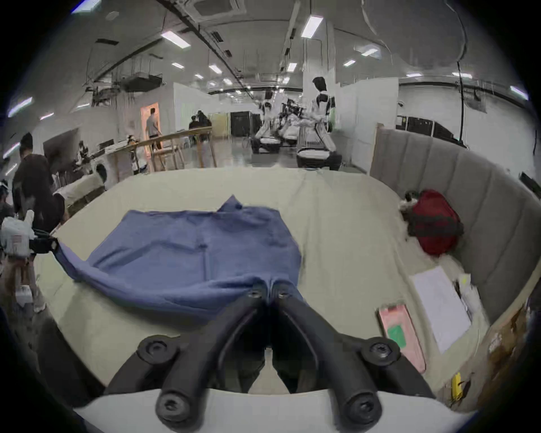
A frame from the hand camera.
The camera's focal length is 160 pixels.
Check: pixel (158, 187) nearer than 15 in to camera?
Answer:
no
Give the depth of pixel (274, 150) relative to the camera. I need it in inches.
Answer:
Roughly 141.7 in.
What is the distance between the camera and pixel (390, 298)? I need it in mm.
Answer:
246 mm from the camera.
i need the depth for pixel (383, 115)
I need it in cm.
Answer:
Roughly 176.3 cm from the viewpoint.
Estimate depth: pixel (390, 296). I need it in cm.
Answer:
I'd estimate 25.1 cm.
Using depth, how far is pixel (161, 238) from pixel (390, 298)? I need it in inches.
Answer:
Around 23.2 in, point to point.
